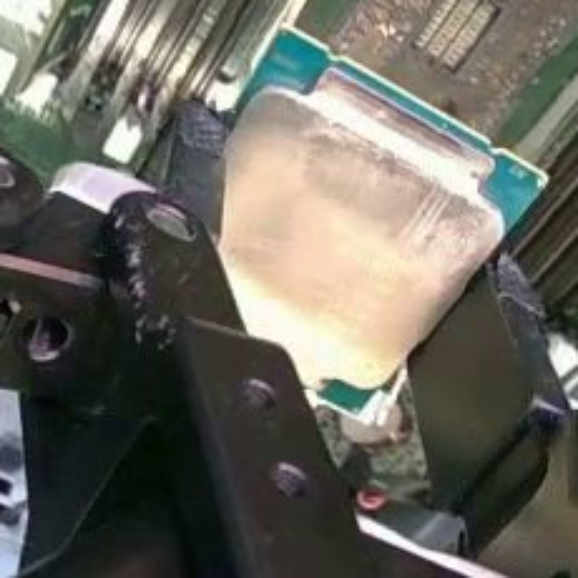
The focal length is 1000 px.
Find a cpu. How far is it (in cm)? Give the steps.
Position in the image: (358, 229)
Edges: (226, 148), (454, 300)
Span in pixels = sqrt((454 - 226)^2 + (300 - 148)^2) = 274 px
Real span ≈ 4.1 cm
Depth = focal length * real span / span in pixels = 1000 * 4.1 / 274 = 15.0 cm
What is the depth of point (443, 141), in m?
0.140
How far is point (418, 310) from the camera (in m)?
0.152
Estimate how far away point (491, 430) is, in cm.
13.1
